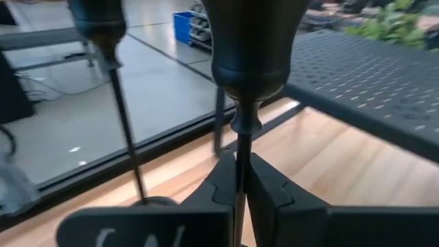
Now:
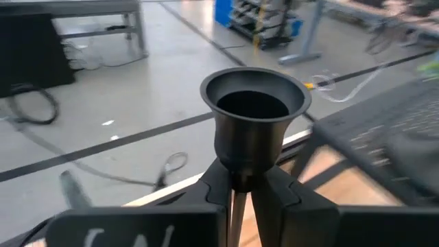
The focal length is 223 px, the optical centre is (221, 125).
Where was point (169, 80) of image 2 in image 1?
[135, 100]
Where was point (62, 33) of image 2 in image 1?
[16, 66]
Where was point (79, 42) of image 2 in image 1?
[36, 74]
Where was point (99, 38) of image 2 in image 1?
[58, 67]
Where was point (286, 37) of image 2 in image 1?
hidden
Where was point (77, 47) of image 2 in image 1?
[34, 79]
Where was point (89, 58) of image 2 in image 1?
[48, 89]
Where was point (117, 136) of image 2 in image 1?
[85, 161]
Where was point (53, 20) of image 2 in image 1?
[5, 53]
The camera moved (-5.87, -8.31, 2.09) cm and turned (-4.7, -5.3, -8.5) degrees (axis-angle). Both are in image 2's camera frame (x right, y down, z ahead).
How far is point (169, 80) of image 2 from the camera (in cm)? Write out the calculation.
Match in image 1: (135, 100)
Lens distortion: small
Corrected for the turn = (135, 100) rotated by (4.7, 5.3, 8.5) degrees = (163, 72)
Disparity in y = 72 - 80 = -8 px, too small to triangulate
Depth by eye ≈ 201.9 cm
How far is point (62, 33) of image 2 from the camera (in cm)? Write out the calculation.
Match in image 1: (16, 66)
Lens distortion: small
Corrected for the turn = (16, 66) rotated by (4.7, 5.3, 8.5) degrees = (57, 24)
Disparity in y = 24 - 33 = -9 px, too small to triangulate
Depth by eye ≈ 187.0 cm
